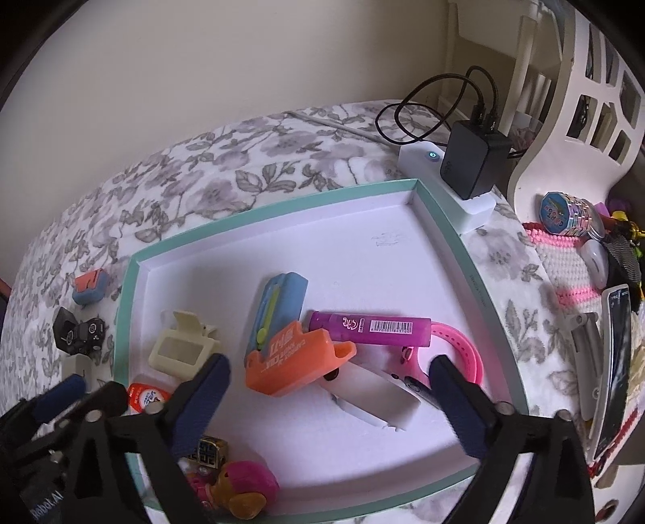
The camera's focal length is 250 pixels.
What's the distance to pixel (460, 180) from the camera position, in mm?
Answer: 184
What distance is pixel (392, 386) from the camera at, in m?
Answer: 0.112
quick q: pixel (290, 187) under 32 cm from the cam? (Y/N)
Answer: Y
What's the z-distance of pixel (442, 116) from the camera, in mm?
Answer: 332
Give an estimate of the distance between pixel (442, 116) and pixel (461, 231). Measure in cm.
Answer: 28.8
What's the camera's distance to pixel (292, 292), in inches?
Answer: 6.3
